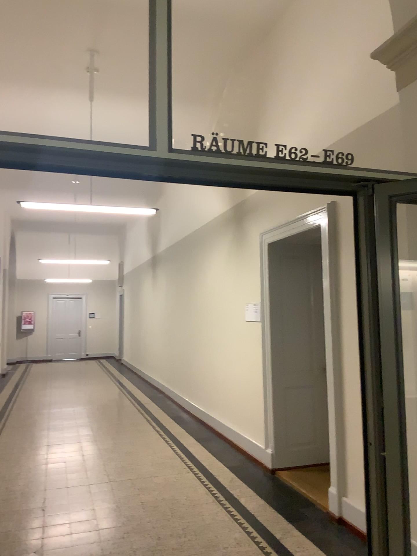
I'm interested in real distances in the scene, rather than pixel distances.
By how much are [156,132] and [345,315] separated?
2499mm

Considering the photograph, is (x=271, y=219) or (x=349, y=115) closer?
(x=349, y=115)

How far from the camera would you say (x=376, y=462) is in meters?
1.67

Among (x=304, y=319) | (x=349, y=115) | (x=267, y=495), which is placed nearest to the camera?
(x=349, y=115)

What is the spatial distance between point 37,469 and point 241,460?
83.2 inches

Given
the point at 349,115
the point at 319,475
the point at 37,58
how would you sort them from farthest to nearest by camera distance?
the point at 319,475
the point at 349,115
the point at 37,58

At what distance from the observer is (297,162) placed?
1.79m

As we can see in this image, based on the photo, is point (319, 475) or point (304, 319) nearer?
point (319, 475)

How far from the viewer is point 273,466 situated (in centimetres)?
466

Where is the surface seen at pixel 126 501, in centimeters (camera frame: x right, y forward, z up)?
(-70, 393, -196)

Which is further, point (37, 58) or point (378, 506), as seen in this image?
point (378, 506)

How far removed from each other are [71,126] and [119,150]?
0.56 ft

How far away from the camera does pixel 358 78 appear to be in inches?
137

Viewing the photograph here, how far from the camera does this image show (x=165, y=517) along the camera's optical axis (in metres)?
3.64

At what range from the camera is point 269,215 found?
4.74m

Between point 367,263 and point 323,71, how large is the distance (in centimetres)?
276

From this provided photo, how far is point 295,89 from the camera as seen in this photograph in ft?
14.5

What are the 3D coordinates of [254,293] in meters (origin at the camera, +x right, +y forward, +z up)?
(0.49, 4.88, -0.22)

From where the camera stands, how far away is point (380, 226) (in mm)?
1764

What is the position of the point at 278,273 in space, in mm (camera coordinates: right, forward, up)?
(745, 4887, -18)

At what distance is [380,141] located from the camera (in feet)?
10.6

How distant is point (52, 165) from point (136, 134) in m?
0.30

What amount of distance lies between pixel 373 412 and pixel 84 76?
5.27 ft
